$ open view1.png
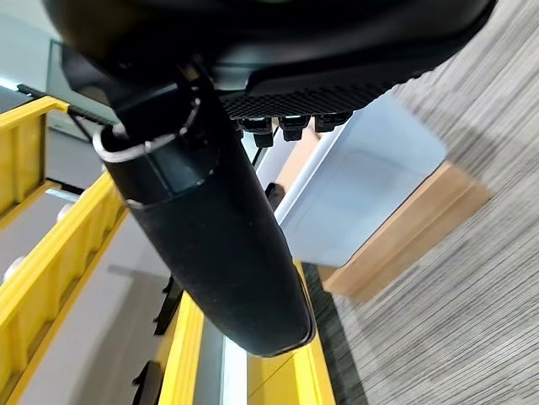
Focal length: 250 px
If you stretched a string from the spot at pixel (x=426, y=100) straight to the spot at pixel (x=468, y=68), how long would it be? 16.1 cm
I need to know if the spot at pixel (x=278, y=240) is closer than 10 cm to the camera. Yes.
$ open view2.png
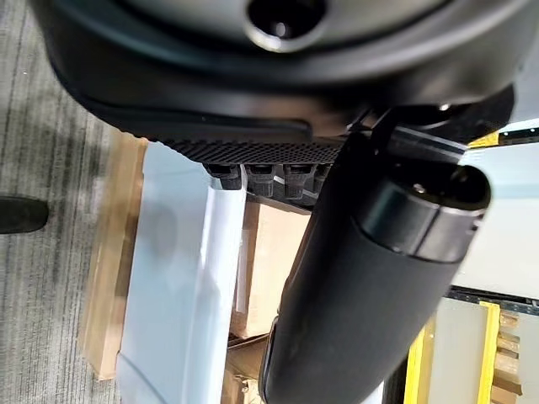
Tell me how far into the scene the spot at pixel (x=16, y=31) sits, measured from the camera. The spot at pixel (x=16, y=31) sits about 43.5 cm away.
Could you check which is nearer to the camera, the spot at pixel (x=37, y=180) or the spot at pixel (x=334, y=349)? The nearer one is the spot at pixel (x=334, y=349).
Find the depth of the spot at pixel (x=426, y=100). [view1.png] 101.9 cm or so.
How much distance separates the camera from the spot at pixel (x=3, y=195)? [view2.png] Roughly 44.2 cm.
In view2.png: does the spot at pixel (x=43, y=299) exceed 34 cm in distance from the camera Yes.
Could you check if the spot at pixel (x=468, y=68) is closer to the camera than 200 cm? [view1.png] Yes.
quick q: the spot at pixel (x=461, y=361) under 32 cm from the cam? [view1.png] No.
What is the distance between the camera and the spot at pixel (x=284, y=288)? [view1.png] Somewhere near 8.3 cm.
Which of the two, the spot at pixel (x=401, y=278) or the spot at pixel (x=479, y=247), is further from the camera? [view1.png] The spot at pixel (x=401, y=278) sits farther back.
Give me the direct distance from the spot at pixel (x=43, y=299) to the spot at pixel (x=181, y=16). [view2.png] Roughly 67.1 cm.
